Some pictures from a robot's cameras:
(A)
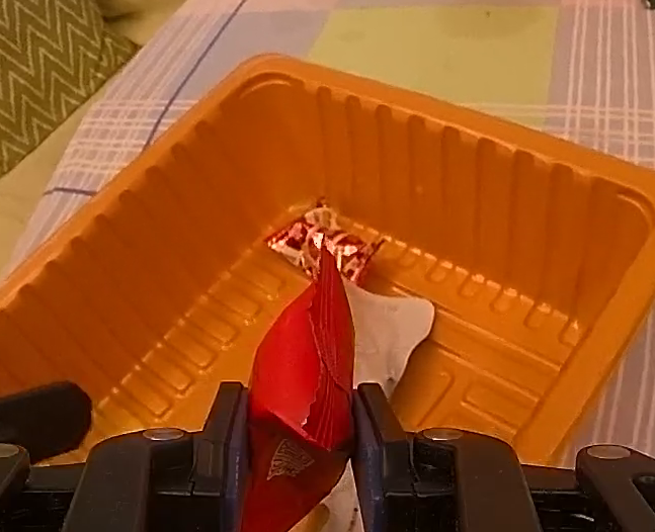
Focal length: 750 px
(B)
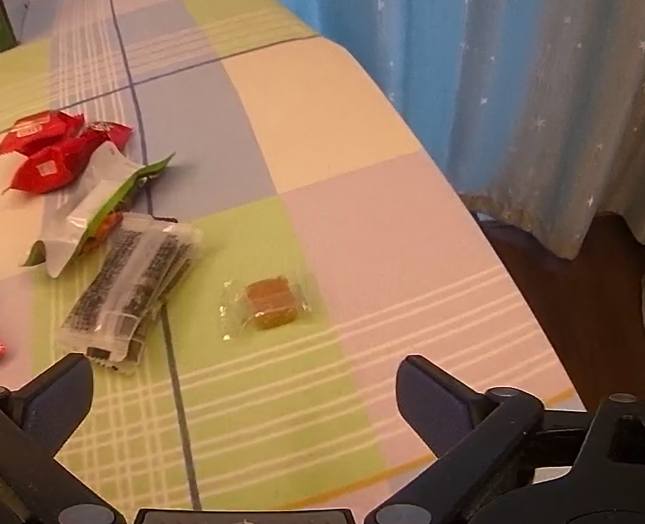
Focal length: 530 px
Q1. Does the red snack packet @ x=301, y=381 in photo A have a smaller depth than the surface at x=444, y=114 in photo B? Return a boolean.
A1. true

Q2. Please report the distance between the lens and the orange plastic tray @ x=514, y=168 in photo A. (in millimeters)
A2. about 272 mm

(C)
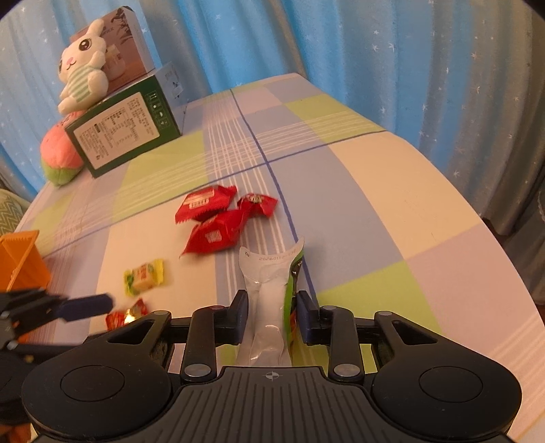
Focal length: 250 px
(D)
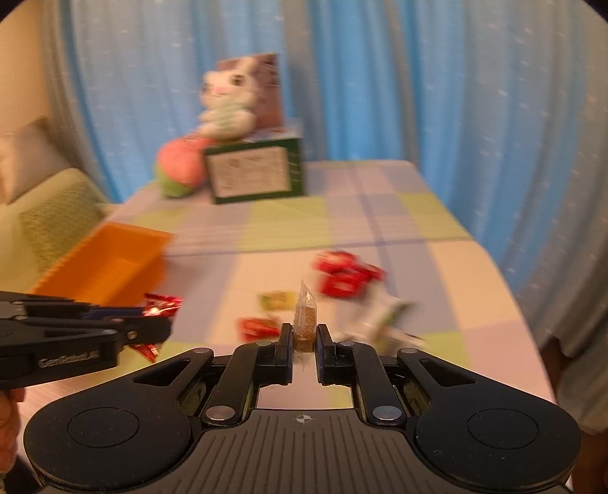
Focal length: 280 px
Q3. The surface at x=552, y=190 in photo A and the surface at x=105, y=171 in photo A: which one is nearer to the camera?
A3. the surface at x=552, y=190 in photo A

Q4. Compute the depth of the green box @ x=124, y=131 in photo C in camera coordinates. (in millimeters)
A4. about 368 mm

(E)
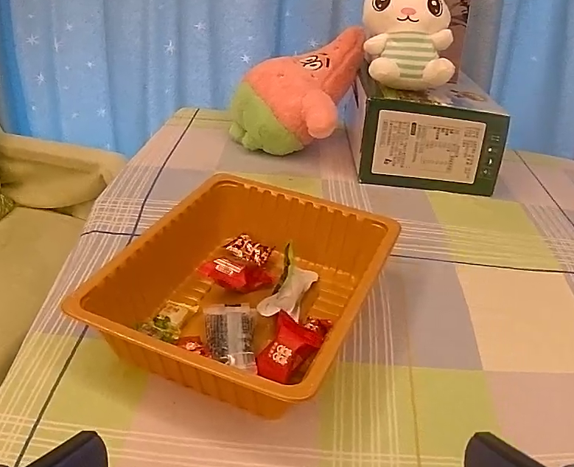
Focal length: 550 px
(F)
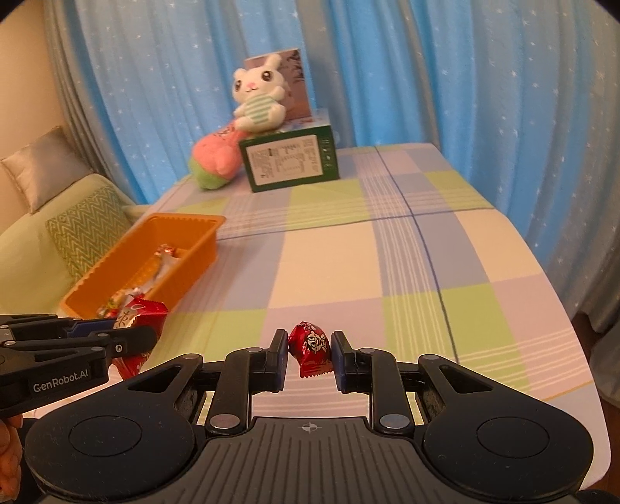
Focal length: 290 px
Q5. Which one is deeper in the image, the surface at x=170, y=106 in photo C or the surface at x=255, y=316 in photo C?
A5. the surface at x=170, y=106 in photo C

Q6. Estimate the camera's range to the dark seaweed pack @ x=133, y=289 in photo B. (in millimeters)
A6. about 245 mm

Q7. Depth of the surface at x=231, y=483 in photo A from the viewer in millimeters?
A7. about 96 mm

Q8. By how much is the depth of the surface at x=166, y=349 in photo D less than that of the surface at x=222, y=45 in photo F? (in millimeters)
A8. 448 mm

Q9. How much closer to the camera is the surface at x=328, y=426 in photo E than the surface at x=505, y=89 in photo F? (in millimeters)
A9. 145 mm

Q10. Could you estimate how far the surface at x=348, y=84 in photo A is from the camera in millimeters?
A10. about 314 mm

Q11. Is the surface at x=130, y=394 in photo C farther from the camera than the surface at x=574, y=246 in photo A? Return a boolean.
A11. false

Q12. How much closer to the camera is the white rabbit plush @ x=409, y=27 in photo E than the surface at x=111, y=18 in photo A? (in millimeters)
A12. 514 mm

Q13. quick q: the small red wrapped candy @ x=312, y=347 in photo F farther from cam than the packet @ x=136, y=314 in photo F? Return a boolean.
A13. false

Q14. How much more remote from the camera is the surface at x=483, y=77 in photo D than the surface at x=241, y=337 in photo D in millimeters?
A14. about 205 mm

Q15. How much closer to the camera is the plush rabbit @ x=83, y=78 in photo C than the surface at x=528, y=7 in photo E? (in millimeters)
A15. 639 mm

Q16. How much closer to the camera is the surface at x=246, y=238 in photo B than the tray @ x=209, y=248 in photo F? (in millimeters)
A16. 151 mm

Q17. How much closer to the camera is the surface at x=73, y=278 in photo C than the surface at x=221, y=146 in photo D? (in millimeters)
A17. 272 mm

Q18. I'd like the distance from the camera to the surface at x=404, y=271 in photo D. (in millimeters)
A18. about 379 mm

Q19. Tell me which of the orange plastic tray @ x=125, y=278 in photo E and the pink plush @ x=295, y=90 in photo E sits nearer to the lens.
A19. the orange plastic tray

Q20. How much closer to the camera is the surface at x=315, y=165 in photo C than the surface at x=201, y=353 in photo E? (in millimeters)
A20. 169 mm

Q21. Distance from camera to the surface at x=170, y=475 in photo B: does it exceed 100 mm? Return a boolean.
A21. true

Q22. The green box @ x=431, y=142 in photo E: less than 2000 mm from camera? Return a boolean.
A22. true

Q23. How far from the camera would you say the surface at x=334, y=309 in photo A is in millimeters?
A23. about 143 mm

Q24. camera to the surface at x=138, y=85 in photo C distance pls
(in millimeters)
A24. about 323 mm

